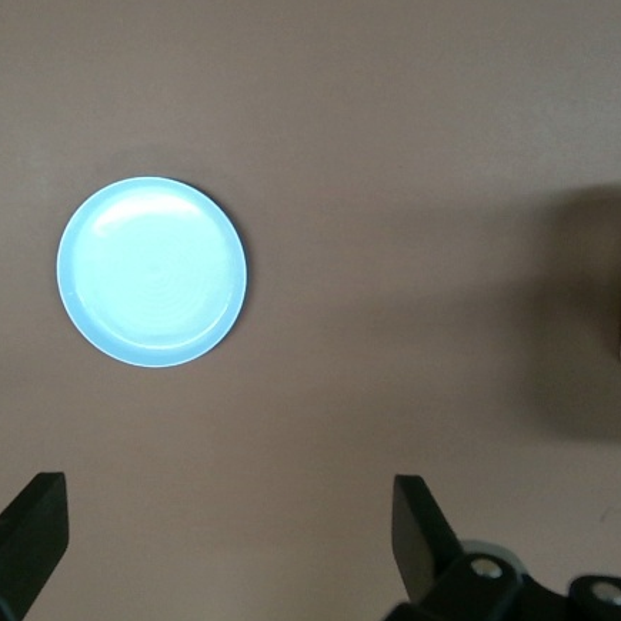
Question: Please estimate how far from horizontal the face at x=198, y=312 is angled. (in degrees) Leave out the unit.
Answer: 4

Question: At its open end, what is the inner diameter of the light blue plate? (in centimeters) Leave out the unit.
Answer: 17.2

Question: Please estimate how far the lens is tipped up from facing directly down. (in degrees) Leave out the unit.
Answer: 12

